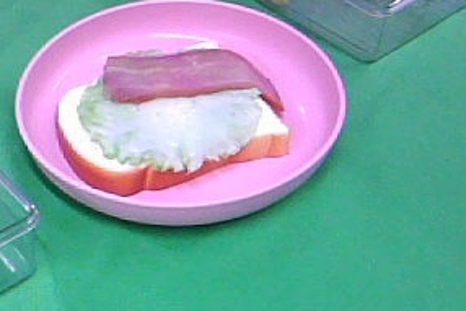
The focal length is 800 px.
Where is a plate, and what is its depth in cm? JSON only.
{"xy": [168, 25], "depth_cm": 58.6}
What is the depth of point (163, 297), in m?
0.449
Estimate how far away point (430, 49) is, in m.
0.588
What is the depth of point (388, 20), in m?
0.557
